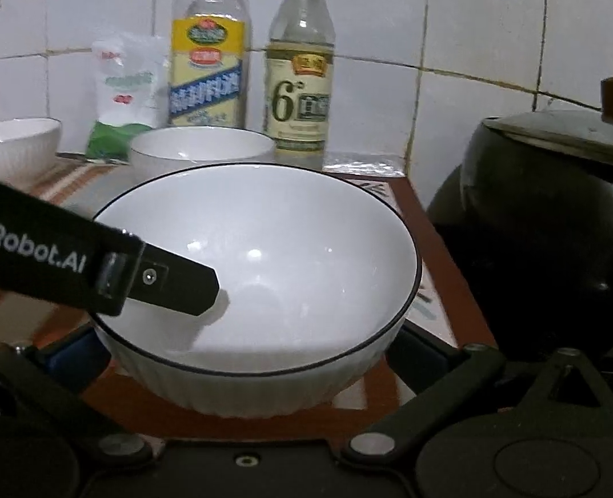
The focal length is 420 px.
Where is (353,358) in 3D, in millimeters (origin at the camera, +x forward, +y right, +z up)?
(102, 12, -27)

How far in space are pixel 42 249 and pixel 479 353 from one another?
9.7cm

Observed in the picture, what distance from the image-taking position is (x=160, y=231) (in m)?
0.165

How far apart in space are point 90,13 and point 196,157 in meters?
0.251

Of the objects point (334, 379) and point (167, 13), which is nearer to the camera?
point (334, 379)

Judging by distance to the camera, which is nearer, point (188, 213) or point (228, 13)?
point (188, 213)

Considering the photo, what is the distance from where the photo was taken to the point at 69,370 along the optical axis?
0.092m

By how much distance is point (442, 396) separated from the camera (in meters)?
0.075

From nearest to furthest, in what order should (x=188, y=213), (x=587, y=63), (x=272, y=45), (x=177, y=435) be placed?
(x=177, y=435) → (x=188, y=213) → (x=272, y=45) → (x=587, y=63)

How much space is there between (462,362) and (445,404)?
2.6 cm

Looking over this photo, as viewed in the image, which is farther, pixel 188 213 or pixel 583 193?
pixel 583 193

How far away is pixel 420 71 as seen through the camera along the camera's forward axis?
0.433 meters

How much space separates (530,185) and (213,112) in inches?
11.62

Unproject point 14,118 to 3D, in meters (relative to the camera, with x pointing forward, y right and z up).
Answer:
(0.458, -0.390, 0.176)

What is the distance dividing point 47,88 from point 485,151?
0.504 m

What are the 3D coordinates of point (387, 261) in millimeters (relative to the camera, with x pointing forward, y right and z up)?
(150, 29, -5)

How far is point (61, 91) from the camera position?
44.5 centimetres

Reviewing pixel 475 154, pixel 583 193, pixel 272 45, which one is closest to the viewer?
pixel 583 193

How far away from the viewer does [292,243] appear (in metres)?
0.182

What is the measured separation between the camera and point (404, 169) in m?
0.483

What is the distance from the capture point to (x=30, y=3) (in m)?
0.388

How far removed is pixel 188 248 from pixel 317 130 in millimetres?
264

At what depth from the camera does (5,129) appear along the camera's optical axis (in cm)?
36.7
